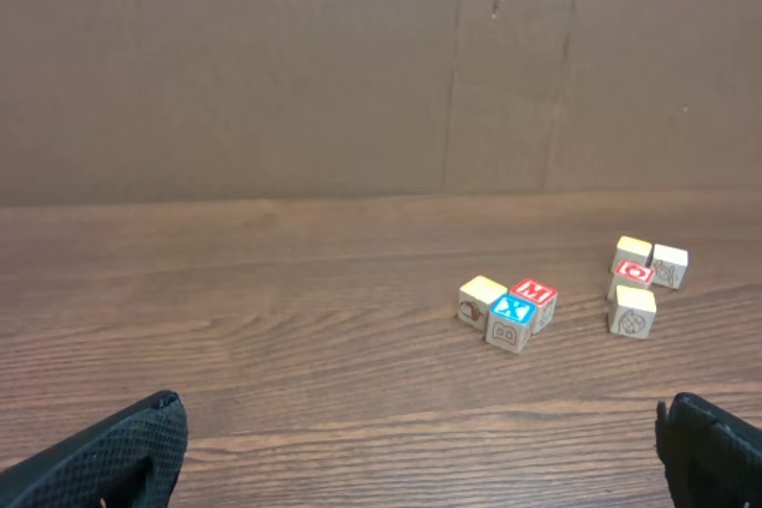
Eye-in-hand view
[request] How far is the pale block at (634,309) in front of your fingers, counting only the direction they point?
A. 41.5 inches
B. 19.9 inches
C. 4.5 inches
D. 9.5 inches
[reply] D.
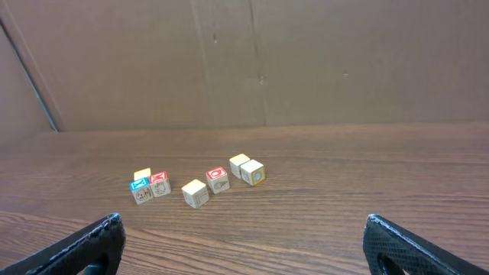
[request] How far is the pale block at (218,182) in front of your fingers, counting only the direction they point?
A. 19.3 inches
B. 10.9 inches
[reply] B.
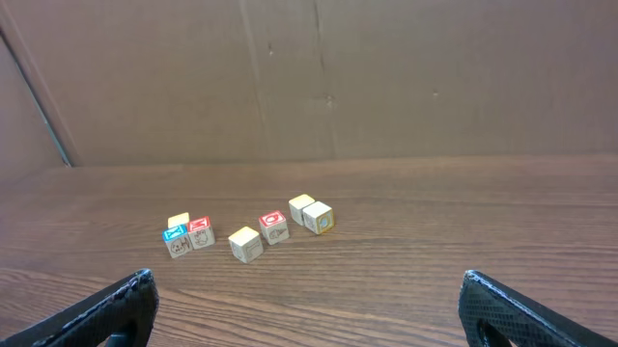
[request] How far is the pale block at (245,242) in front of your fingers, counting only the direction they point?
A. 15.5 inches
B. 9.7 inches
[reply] B.
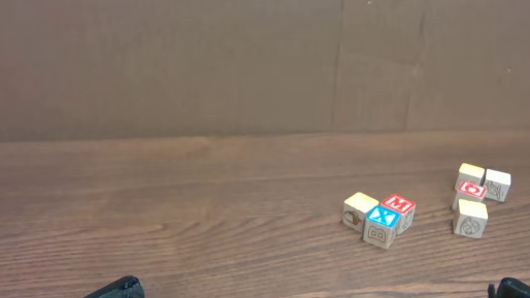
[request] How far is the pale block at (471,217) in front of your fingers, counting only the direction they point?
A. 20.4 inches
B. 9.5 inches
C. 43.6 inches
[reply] B.
